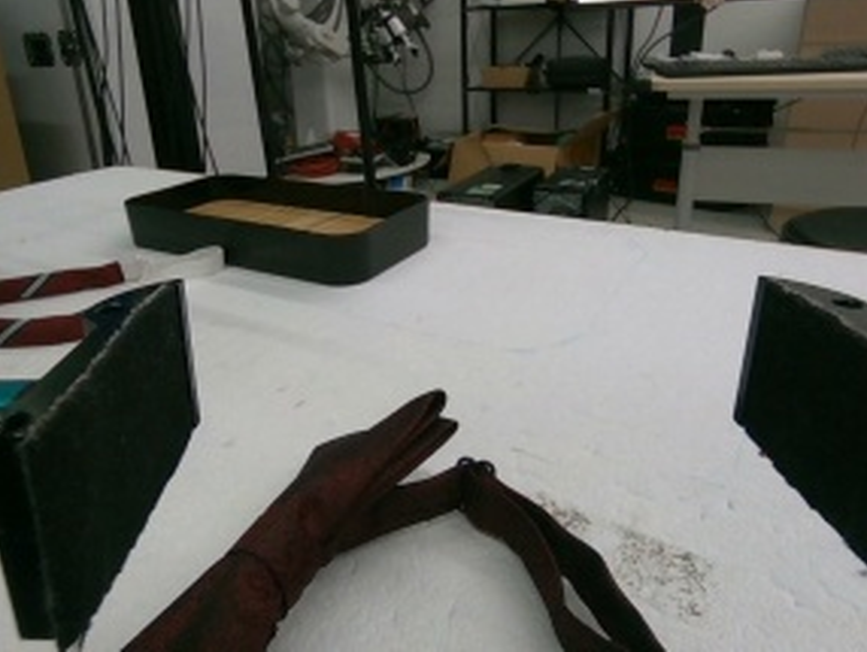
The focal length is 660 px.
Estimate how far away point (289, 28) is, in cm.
280.9
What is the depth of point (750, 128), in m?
2.363
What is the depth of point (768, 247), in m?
0.396
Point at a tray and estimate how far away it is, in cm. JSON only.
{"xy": [274, 231], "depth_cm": 37.7}
